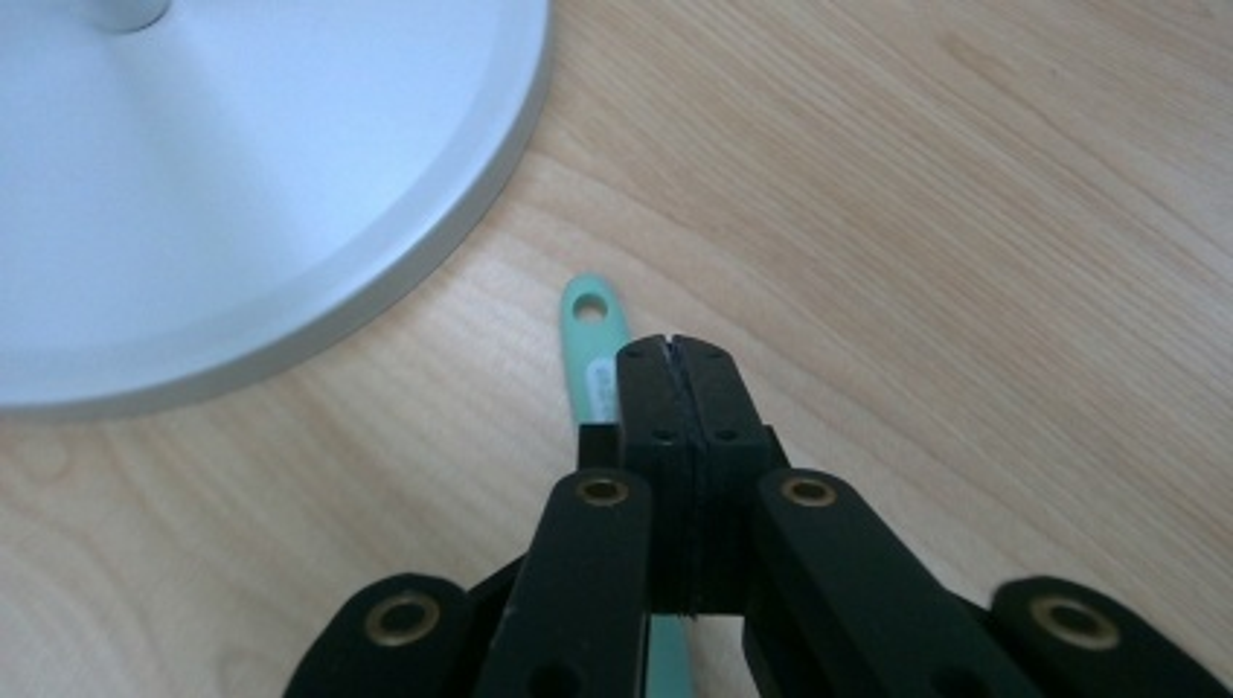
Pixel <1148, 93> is zero centimetres above the tabletop.
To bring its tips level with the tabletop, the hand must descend two centimetres.
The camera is thirteen centimetres above the tabletop.
